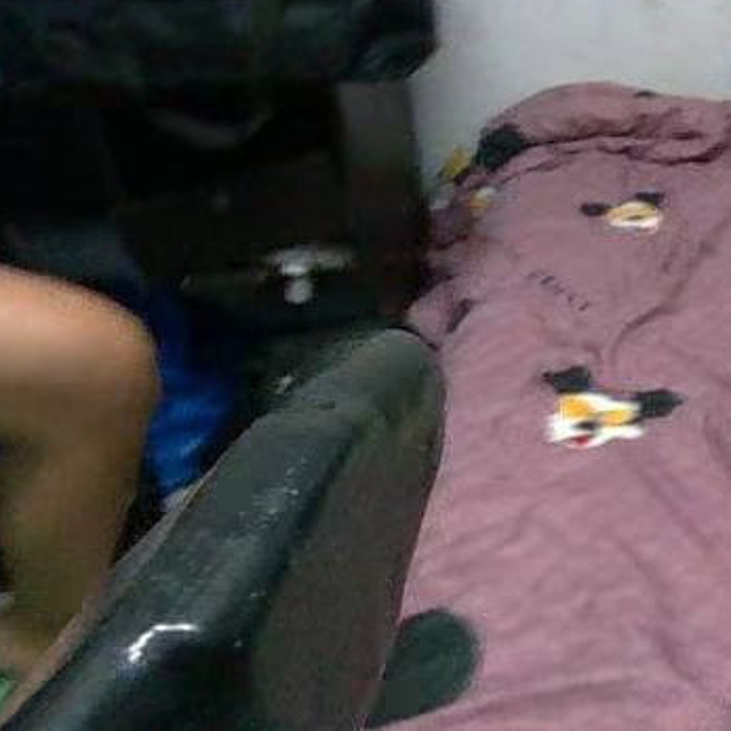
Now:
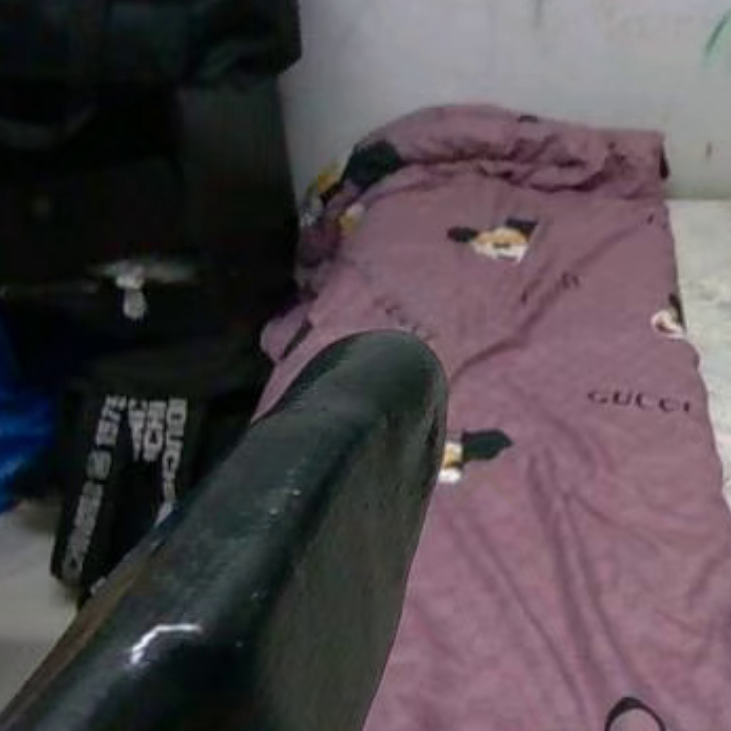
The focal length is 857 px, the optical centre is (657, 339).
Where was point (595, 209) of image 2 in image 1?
[717, 179]
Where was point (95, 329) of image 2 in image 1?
[268, 315]
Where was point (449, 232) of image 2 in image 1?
[582, 208]
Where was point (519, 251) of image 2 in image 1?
[652, 223]
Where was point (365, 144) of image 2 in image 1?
[492, 127]
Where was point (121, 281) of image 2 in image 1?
[287, 268]
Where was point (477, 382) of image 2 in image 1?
[638, 346]
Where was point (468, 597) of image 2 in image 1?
[672, 539]
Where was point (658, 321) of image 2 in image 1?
out of view
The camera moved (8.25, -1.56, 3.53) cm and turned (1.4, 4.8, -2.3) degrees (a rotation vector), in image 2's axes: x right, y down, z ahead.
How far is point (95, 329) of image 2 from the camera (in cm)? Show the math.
In image 1: (268, 315)
Lens distortion: small
Without the rotation = (268, 315) rotated by (-1.4, -4.8, 2.3) degrees = (179, 318)
Shift in x = 179 - 95 = 84 px
Pixels from centre = 179 - 657 = -478 px
Depth = (focal length · move right - pixels from centre · move ahead) / shift = (857 · 8.25 - (-478) · 3.53) / 84 = (7070.25 - (-1687.34)) / 84 = 8757.59 / 84 = 104.3 cm
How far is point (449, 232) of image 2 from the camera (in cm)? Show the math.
In image 1: (582, 208)
Lens distortion: small
Without the rotation = (582, 208) rotated by (-1.4, -4.8, 2.3) degrees = (514, 224)
Shift in x = 514 - 449 = 65 px
Pixels from centre = 514 - 657 = -143 px
Depth = (focal length · move right - pixels from centre · move ahead) / shift = (857 · 8.25 - (-143) · 3.53) / 65 = (7070.25 - (-504.79)) / 65 = 7575.04 / 65 = 116.5 cm
